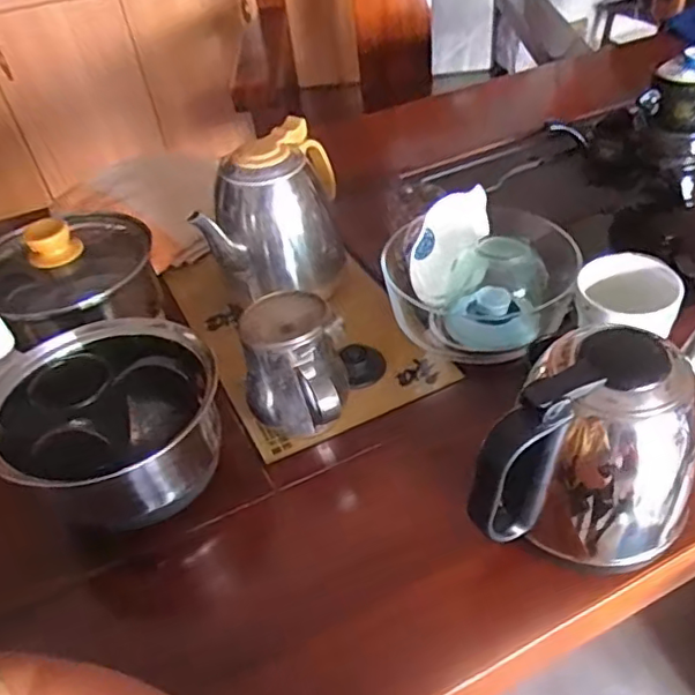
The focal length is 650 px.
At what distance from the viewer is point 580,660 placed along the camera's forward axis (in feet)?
3.123

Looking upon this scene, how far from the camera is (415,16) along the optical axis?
180.0cm

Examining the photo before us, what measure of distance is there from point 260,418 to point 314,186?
0.311m

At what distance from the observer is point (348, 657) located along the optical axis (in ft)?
1.323

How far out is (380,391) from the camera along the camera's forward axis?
0.591 metres

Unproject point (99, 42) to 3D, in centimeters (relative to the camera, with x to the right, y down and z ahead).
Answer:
(-68.1, -83.6, 200.1)

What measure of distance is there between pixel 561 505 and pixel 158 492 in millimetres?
289

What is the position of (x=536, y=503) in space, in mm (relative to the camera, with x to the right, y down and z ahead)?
(122, 101, 401)

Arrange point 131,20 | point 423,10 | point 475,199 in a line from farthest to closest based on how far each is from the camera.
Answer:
point 131,20 → point 423,10 → point 475,199

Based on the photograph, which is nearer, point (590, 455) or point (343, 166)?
point (590, 455)

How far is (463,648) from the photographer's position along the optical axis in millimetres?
396

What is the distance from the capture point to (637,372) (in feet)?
1.188

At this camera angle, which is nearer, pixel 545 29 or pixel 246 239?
pixel 246 239

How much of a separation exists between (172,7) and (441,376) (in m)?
1.835

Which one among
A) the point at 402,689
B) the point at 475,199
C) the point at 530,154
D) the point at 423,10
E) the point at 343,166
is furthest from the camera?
the point at 423,10

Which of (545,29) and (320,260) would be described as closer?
(320,260)

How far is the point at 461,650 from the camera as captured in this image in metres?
0.396

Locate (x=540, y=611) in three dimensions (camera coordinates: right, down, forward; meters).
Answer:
(0.127, 0.173, 0.400)

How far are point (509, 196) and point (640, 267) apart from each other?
1.117ft

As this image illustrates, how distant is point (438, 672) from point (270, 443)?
0.242m

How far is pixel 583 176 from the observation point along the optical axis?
0.882m

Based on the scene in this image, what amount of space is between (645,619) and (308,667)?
2.543 ft

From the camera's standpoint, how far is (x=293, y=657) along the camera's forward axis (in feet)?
1.335
